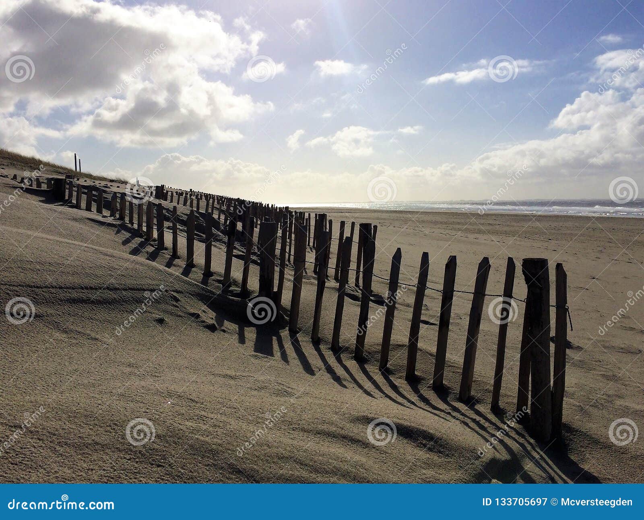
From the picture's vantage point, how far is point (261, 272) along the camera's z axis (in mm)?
6211

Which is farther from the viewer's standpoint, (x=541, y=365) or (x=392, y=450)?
(x=541, y=365)

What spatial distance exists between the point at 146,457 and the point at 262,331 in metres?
3.22

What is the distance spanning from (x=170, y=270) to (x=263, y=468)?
4156mm

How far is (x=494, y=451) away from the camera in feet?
11.0

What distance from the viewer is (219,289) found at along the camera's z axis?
668 cm

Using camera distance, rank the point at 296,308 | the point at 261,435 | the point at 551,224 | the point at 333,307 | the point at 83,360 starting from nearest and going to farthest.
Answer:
the point at 261,435
the point at 83,360
the point at 296,308
the point at 333,307
the point at 551,224

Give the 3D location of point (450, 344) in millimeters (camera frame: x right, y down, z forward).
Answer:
(1796, 1186, 5961)

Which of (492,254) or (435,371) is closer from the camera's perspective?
(435,371)

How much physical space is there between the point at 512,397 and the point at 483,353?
51.7 inches

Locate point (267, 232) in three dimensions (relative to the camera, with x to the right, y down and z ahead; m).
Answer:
(-0.78, -0.40, 6.17)

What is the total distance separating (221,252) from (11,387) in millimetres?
6250

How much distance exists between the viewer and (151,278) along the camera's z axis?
5535 millimetres

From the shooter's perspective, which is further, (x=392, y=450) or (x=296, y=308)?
(x=296, y=308)

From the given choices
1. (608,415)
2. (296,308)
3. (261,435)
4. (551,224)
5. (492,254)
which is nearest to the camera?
(261,435)

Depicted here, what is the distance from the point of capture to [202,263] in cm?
769

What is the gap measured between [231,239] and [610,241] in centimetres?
1941

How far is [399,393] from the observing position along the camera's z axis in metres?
4.46

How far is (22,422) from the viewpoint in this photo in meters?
2.52

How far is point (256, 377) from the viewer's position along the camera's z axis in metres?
4.11

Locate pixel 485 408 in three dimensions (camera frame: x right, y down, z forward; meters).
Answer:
(1.66, 1.50, 4.34)

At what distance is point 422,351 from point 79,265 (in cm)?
427

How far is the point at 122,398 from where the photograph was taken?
9.74 ft
